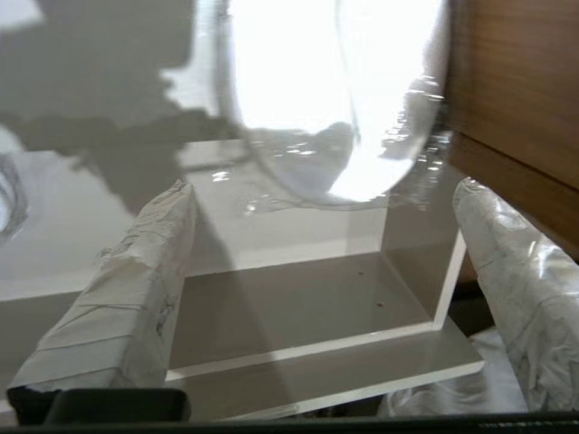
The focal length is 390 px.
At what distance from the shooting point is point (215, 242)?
0.496 metres

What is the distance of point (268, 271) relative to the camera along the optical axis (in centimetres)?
53.4

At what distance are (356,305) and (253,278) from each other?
141 mm

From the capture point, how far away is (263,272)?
534 mm

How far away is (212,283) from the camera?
20.18 inches

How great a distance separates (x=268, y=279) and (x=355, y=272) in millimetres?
119

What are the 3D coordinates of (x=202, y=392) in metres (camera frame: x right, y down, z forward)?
(-0.086, 0.175, 0.386)

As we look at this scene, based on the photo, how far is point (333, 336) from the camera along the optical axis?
1.415 feet

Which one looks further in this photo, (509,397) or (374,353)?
(509,397)

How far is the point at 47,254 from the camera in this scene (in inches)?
17.75

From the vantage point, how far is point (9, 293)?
1.532 ft

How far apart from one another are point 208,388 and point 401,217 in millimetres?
304

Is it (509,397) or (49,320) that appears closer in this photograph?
(49,320)

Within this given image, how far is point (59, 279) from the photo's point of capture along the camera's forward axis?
0.471 meters

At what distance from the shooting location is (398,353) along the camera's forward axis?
1.399 feet

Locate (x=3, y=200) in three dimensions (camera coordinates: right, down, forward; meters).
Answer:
(-0.287, -0.017, 0.392)

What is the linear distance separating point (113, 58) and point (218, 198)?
0.181 m

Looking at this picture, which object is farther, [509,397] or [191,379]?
[509,397]

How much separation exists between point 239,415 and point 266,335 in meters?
0.088

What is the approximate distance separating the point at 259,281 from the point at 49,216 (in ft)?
0.839

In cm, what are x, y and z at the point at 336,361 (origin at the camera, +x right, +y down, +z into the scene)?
(5.2, 15.6, 41.6)
